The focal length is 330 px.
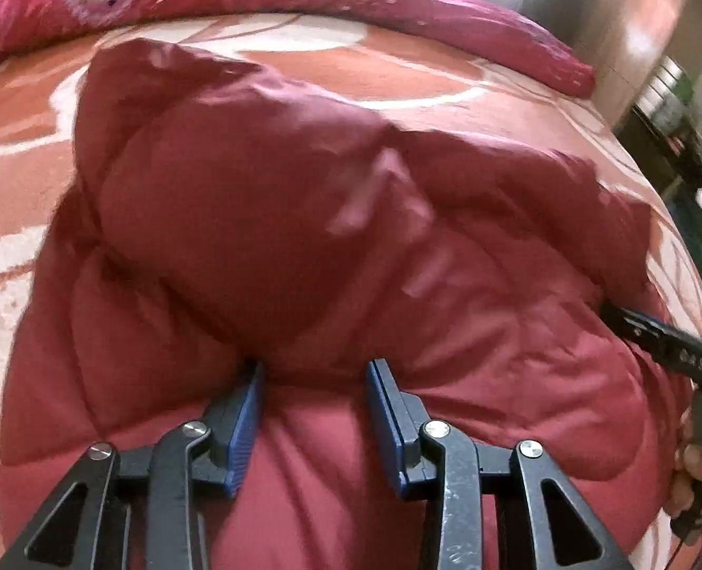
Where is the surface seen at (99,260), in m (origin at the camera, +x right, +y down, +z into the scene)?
(-0.094, -0.009, 0.096)

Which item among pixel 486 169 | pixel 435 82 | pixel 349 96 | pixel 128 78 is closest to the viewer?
pixel 128 78

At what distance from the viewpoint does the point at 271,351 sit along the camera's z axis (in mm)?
107

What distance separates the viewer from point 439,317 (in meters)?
0.12

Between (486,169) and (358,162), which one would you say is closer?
(358,162)

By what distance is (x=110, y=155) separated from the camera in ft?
0.29

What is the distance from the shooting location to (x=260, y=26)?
412 millimetres

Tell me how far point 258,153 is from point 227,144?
10mm

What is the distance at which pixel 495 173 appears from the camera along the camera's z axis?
13.6 cm

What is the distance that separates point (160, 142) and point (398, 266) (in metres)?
0.09

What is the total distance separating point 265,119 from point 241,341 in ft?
0.24

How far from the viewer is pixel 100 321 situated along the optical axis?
0.288 feet

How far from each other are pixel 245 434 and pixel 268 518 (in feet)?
0.09

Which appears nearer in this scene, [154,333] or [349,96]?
[154,333]

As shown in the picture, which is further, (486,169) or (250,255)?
(486,169)

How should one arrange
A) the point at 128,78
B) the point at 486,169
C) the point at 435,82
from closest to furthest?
the point at 128,78 → the point at 486,169 → the point at 435,82

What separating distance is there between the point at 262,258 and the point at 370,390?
2.18 inches

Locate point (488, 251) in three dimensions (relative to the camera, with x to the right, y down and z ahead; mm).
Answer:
(64, -15, 141)

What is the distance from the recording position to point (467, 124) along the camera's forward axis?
1.168ft

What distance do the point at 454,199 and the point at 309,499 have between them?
130mm

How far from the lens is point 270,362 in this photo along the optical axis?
108 millimetres

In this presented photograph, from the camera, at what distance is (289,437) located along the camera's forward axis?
0.10m

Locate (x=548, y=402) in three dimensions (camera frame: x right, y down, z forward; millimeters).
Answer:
(88, 51, 117)
